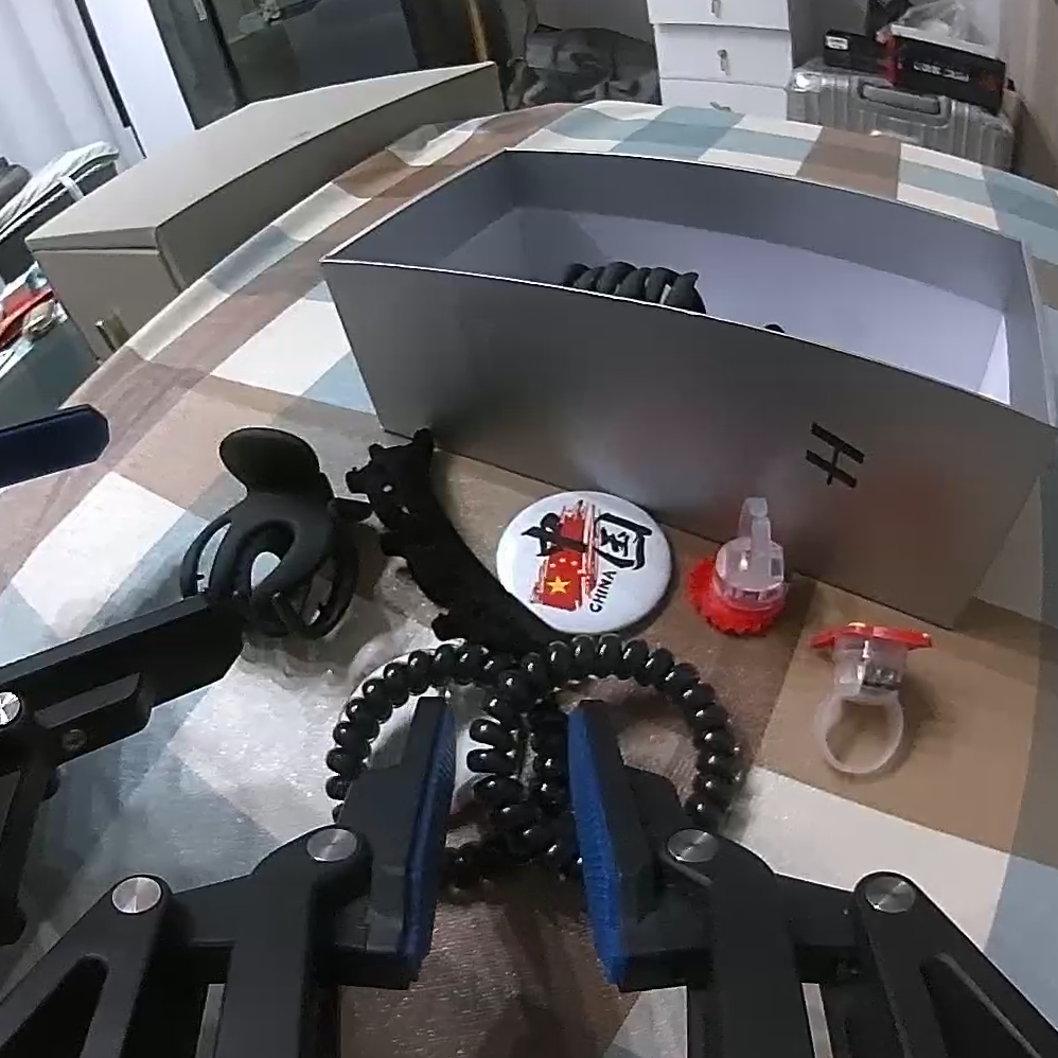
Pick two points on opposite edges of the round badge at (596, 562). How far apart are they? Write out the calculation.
True span ≈ 4.4 cm
Edge pixels: (494, 562), (673, 562)
Span in the image = 673 − 494 = 179 px
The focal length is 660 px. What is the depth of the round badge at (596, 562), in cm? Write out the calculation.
Depth = focal length × true span ÷ span in the image = 660 × 4.4 ÷ 179 = 16.2 cm
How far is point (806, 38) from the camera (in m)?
1.08
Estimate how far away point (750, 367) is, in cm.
11.8
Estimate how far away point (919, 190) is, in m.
0.30
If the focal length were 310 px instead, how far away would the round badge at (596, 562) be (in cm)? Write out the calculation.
Depth = focal length × true span ÷ span in the image = 310 × 4.4 ÷ 179 = 7.6 cm
